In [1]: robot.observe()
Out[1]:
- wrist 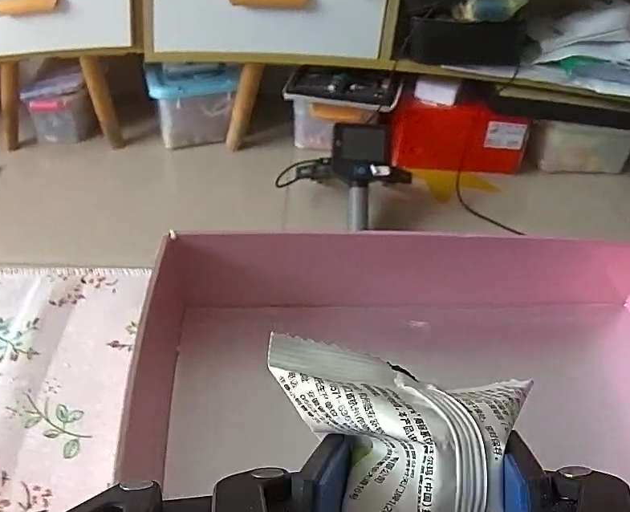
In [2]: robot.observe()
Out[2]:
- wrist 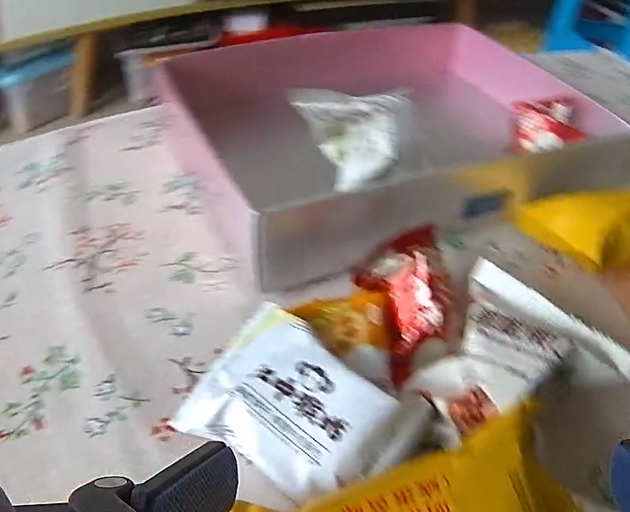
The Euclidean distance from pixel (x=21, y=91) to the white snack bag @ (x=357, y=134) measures 96 centimeters.
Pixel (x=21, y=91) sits 102 centimeters from the camera.
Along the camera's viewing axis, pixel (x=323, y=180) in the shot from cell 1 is 98 centimeters out.
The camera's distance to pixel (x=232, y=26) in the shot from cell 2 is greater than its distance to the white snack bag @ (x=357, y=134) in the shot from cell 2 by 81 centimeters.
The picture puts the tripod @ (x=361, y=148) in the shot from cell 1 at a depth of 83 centimeters.
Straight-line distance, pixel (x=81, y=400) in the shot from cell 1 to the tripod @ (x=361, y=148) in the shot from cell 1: 64 centimeters.
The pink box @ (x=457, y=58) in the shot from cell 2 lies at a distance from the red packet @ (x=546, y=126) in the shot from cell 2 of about 15 centimeters.
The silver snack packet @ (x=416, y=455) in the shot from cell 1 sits 12 centimeters from the camera.
